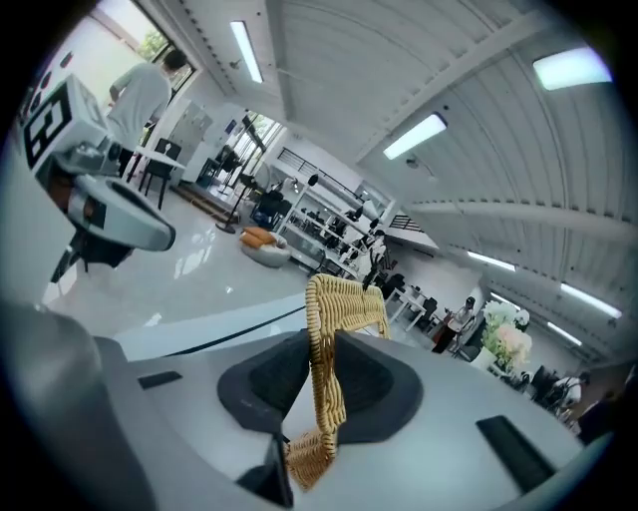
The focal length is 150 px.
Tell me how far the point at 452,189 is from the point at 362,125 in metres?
1.969

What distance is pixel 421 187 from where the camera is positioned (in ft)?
8.952

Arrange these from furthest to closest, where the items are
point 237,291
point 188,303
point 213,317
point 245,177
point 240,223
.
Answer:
point 240,223
point 245,177
point 237,291
point 188,303
point 213,317

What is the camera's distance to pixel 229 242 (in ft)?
7.809

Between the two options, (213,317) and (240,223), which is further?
(240,223)

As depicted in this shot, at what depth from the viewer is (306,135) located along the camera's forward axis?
9.846 ft

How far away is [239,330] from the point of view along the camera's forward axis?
22.1 centimetres

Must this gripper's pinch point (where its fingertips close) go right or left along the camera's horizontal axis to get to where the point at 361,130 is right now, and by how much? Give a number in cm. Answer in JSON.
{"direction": "right", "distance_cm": 73.0}

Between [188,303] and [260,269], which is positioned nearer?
[188,303]

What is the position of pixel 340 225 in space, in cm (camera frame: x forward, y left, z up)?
(436.3, -54.7, 94.8)

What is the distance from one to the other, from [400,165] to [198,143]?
14.895 ft

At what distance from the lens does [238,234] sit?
289.2 cm

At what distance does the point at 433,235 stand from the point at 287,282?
4.323 m

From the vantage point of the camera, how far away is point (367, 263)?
2.580m

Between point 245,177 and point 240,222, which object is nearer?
point 245,177

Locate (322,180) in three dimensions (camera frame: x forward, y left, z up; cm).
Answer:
(292.2, -1.3, 159.6)

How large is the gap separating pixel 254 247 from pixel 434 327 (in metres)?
5.538

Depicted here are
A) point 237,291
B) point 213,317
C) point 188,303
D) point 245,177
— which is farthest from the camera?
point 245,177

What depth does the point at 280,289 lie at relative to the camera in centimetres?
211.5

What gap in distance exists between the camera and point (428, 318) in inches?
162.22

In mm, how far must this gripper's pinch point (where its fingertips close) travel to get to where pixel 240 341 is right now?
176

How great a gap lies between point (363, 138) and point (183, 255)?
11.396 ft

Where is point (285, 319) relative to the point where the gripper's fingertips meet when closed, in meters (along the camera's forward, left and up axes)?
(0.212, 0.074, -0.087)

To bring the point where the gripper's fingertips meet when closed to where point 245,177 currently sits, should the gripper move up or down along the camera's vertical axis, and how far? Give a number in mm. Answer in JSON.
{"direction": "up", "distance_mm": 1789}

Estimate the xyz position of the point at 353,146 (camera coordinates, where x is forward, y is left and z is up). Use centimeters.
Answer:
(286.0, -69.6, 245.4)

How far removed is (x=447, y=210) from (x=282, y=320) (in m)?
3.562

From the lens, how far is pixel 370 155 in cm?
284.3
